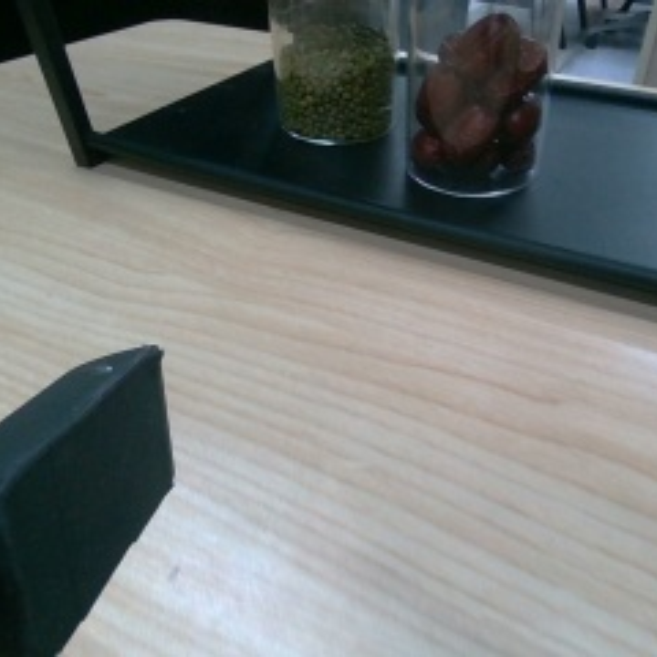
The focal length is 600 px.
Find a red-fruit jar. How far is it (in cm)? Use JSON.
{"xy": [483, 47], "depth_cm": 23.1}
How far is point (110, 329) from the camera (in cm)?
20.7
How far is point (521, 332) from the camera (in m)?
0.21
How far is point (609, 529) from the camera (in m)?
0.15
